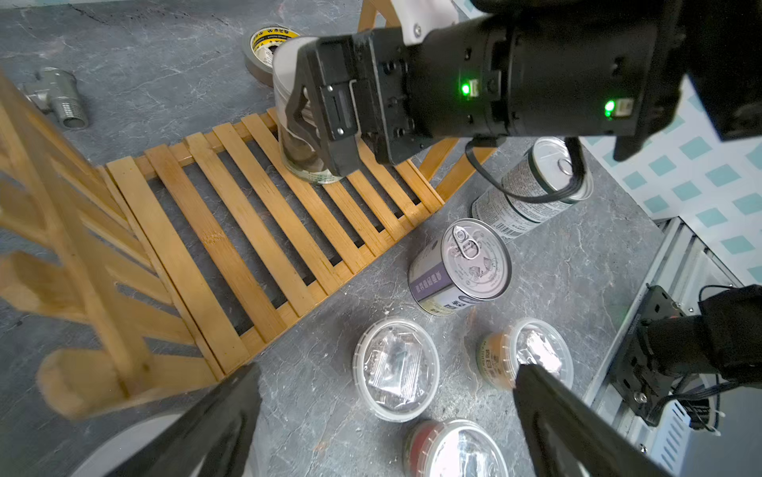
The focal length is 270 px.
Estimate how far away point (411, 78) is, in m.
0.151
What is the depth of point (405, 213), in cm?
31.7
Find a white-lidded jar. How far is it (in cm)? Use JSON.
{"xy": [395, 361], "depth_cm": 20.9}
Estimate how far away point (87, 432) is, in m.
0.186
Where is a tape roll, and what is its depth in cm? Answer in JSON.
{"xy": [263, 40], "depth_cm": 37.2}
